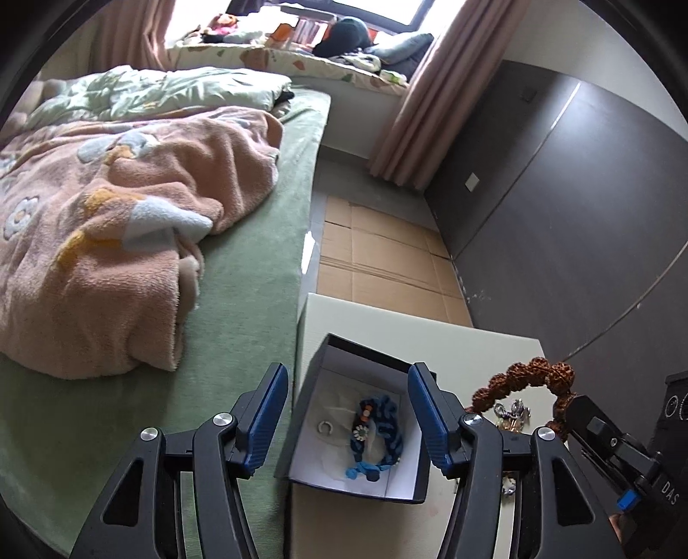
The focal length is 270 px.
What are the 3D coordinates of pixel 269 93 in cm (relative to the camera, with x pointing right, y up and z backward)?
(-20.3, 54.9, -52.6)

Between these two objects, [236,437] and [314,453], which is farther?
[314,453]

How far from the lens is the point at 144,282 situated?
0.153 m

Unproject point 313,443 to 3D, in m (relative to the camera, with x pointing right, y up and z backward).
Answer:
(-0.027, -0.120, -0.196)

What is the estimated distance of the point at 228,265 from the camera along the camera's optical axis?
0.278 meters

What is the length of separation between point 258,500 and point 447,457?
0.562 ft

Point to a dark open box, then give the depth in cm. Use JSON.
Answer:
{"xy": [361, 434], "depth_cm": 20.0}

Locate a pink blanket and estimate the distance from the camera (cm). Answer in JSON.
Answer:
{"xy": [129, 241], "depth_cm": 16.3}

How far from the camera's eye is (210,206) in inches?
10.38

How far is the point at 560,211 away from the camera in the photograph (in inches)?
26.29

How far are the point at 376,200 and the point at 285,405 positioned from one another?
1.376 metres

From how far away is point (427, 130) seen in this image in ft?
4.024

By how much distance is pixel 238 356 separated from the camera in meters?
0.224

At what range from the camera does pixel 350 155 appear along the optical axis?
4.964 ft

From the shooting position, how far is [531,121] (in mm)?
763

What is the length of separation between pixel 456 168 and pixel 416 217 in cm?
40.7

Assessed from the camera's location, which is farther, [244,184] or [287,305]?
[244,184]

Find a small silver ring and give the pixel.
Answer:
[326, 428]

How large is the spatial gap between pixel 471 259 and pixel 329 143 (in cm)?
110.2

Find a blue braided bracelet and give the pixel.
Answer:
(385, 434)

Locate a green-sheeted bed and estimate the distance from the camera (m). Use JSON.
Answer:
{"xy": [250, 275], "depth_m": 0.281}

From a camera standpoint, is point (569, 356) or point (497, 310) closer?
point (569, 356)

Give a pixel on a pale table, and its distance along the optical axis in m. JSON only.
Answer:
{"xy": [452, 344], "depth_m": 0.328}
